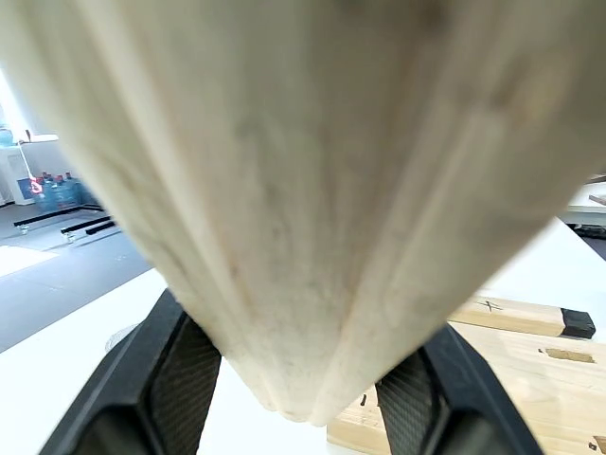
Operator: camera to the surface at (x=274, y=72) distance pls
Report lengths in inches. Round it. Just the number.
Robot: 2
Operator: camera to the surface at (x=29, y=384) distance pls
Report lengths in inches. Round it. Just the number.
Robot: 11
Operator: camera to the surface at (x=30, y=352) distance pls
Report lengths in inches. Round it. Just the number.
Robot: 13
Operator: camera to the surface at (x=335, y=220) distance pls
Report lengths in inches. Round it. Just the number.
Robot: 2
Operator: Check: the surface at (x=172, y=337) nearer than 1.3 inches to camera?
Robot: Nope
Operator: Between the surface at (x=29, y=384) and the surface at (x=189, y=317), how far is it? Report lengths in inches. Round it. Just the number.
Robot: 14
Operator: Are the camera and the surface at (x=167, y=214) separated by more than 1.5 inches?
Robot: Yep
